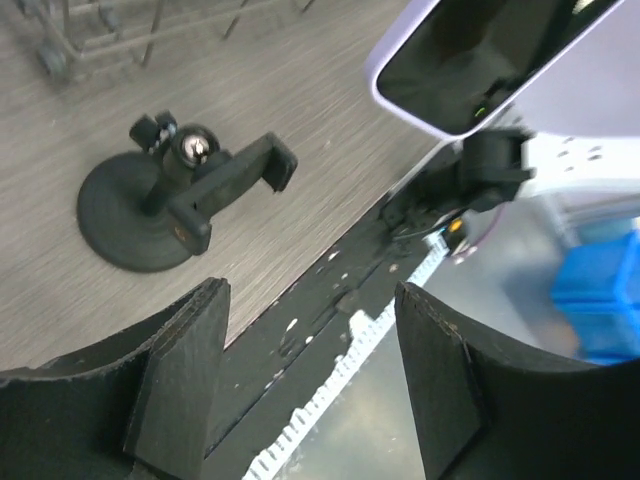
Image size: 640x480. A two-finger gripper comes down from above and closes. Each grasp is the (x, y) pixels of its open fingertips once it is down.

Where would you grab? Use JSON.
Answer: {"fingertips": [[134, 212], [251, 134]]}

